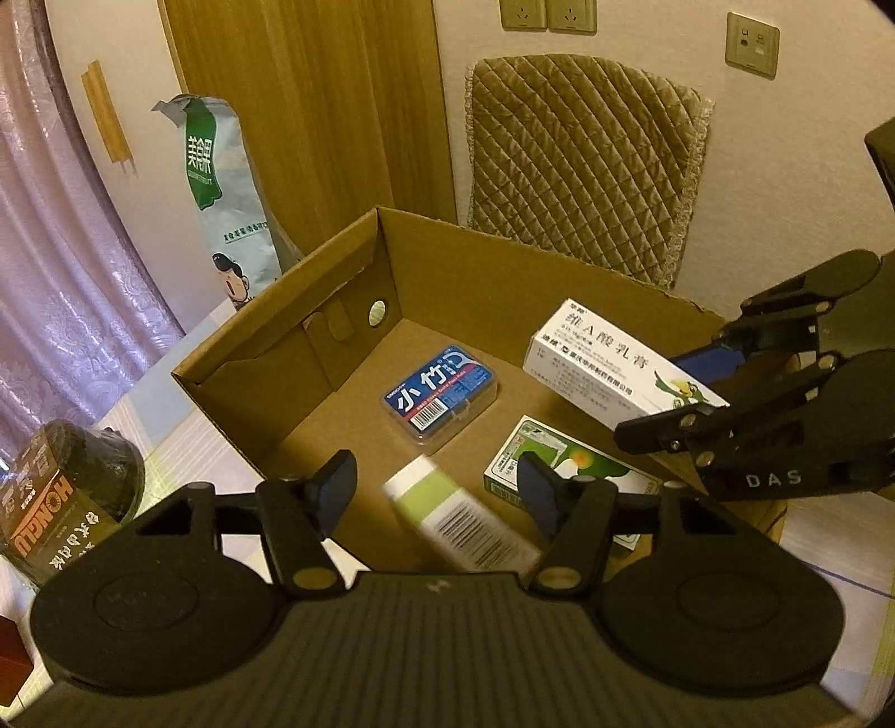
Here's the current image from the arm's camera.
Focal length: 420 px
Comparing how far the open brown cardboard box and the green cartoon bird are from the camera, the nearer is the green cartoon bird.
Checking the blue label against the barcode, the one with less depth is the barcode.
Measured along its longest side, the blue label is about 7.4 cm.
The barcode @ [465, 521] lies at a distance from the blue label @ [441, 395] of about 15.8 cm.
